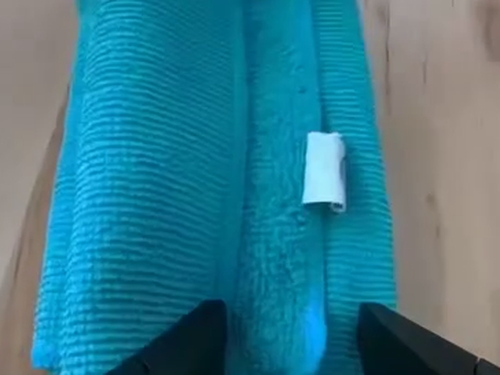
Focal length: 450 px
<question>Quick sanity check: is the small white tag closer than 2cm to the end effector tips? Return a boolean.</question>
<answer>False</answer>
